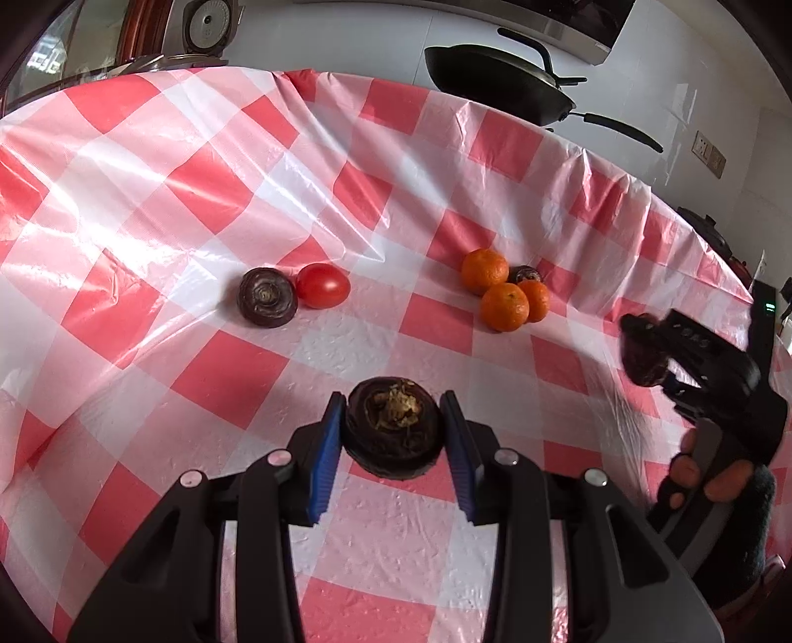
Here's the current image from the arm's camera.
Operator: A box must be placed so both the black wok and the red tomato at 322,287 are to its right in the image. Which one should it sit just beside, the black wok or the red tomato at 322,287?
A. the black wok
B. the red tomato
Robot: B
Operator: After turning the image 90 degrees counterclockwise, is the black wok below or above the dark purple fruit at 268,296?
A. below
B. above
Robot: B
Operator: If a cloth were dragged sideways across the view toward the left, which would be the final one it met, the orange at 504,304 or the dark purple fruit at 268,296?
A. the orange
B. the dark purple fruit
Robot: B
Operator: Which side of the red tomato at 322,287 is the orange at 504,304 not on, left or right?
A. left
B. right
Robot: A
